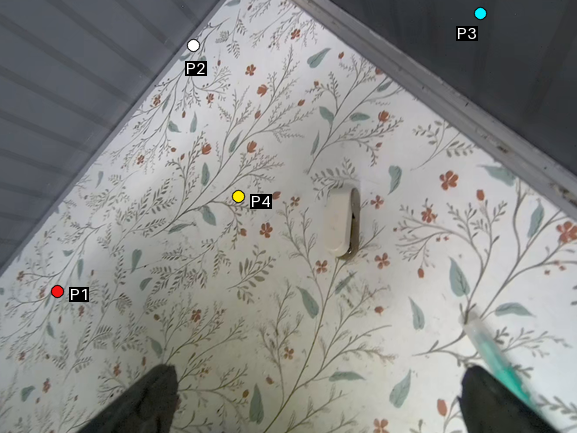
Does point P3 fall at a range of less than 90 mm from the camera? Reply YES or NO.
NO.
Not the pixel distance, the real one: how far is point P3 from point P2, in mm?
417 mm.
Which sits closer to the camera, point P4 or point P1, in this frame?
Point P4.
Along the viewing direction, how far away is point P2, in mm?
484 mm.
